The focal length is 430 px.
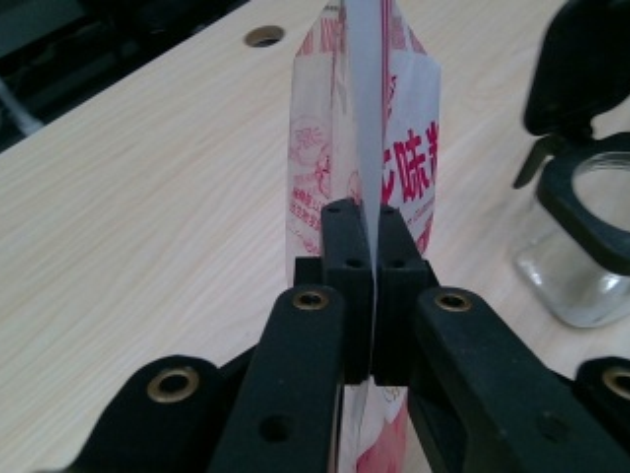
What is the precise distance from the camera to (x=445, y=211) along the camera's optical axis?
318 millimetres

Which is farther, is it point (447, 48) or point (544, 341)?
point (447, 48)

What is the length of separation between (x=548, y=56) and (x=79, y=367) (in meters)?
0.33

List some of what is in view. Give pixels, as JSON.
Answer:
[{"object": "pouch", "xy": [359, 129]}]

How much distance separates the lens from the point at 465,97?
0.39 m

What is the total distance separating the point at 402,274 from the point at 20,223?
15.81 inches

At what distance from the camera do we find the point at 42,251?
35.4cm

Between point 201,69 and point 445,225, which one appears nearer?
point 445,225

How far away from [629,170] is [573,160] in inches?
1.30

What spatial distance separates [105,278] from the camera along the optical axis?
0.33 meters

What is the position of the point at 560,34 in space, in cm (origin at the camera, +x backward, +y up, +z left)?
(-19.0, 9.2, -11.2)

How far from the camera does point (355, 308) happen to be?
0.273 ft

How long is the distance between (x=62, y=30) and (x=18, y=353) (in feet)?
5.05

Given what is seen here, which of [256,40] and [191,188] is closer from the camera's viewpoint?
[191,188]

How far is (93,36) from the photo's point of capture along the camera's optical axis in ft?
4.90

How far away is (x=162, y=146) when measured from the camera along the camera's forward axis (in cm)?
41.2

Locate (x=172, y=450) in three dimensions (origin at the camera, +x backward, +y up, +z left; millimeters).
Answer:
(-50, -25, 17)

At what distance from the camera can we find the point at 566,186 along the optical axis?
8.49 inches
